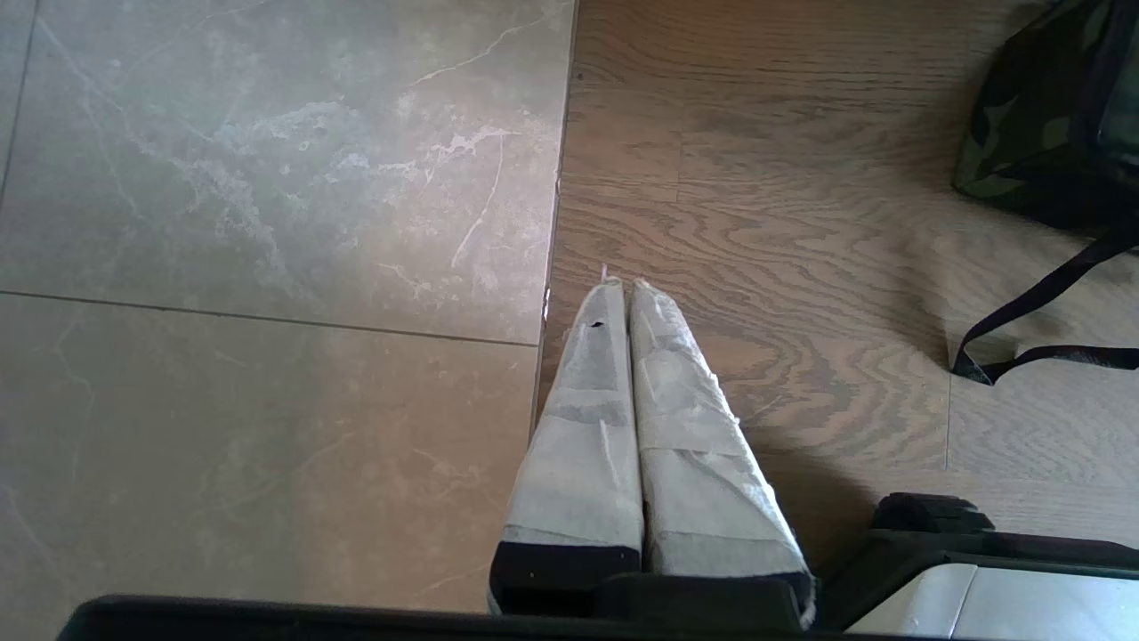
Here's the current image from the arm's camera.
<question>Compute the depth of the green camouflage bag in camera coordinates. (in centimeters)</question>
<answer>51.2 cm</answer>
